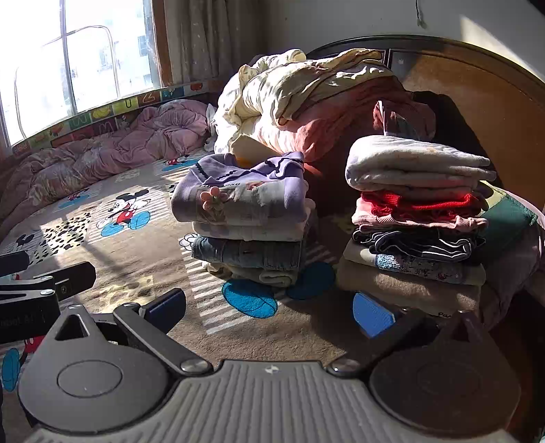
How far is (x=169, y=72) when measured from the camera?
1482 mm

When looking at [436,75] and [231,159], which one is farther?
[436,75]

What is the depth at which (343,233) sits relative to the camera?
58.5 centimetres

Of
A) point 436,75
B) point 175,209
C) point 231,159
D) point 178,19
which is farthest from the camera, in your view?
point 178,19

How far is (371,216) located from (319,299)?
182mm

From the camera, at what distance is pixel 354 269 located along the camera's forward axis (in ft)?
1.192

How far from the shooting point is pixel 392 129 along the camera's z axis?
546 mm

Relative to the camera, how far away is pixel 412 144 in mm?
311

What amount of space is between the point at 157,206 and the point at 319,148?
564mm

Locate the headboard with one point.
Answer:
(480, 111)

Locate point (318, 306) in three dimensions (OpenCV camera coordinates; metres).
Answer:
(0.078, 0.143, 0.411)

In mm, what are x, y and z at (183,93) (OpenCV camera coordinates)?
(-621, -902, 1564)

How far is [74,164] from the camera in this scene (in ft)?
3.890

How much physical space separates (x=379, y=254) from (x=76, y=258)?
77.2cm

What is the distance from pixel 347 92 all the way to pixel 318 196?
0.313 metres

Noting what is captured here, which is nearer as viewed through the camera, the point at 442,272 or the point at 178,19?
the point at 442,272

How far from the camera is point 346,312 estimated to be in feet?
1.290

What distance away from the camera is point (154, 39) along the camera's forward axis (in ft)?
4.321
